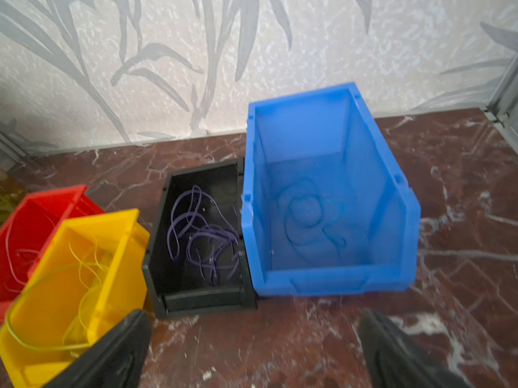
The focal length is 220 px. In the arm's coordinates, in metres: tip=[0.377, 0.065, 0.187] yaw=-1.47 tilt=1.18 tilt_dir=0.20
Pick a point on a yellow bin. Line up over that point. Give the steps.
Yellow bin: at (85, 286)
Going straight down, the gripper lands at: (294, 365)
Offset right in the image ~ -0.289 m
Offset up in the image ~ 0.086 m
Image right, in the arm's axes = (cos(yaw), sin(yaw)) = (cos(-1.47), sin(-1.47)) = (0.101, -0.995)
Image up, in the arm's axes = (-sin(yaw), cos(yaw)) = (0.995, 0.101)
Move = offset right * image right + offset up * image up = -0.289 * (0.101, -0.995) + 0.086 * (0.995, 0.101) = (0.056, 0.296) m
New position = tip + move = (0.377, 0.065) + (0.056, 0.296) = (0.433, 0.361) m
Length of the move = sqrt(0.056**2 + 0.296**2) = 0.301 m
Lined up before the move (within 0.02 m)? 0.301 >= 0.02, so no
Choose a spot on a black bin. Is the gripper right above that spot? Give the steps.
Black bin: at (182, 295)
Going straight down, the gripper lands at: (294, 365)
Offset right in the image ~ -0.116 m
Offset up in the image ~ 0.057 m
Image right, in the arm's axes = (cos(yaw), sin(yaw)) = (cos(-1.47), sin(-1.47)) = (0.101, -0.995)
Image up, in the arm's axes = (-sin(yaw), cos(yaw)) = (0.995, 0.101)
Move = offset right * image right + offset up * image up = -0.116 * (0.101, -0.995) + 0.057 * (0.995, 0.101) = (0.045, 0.121) m
New position = tip + move = (0.377, 0.065) + (0.045, 0.121) = (0.422, 0.186) m
Length of the move = sqrt(0.045**2 + 0.121**2) = 0.129 m
Lined up (within 0.02 m)? 0.129 >= 0.02, so no
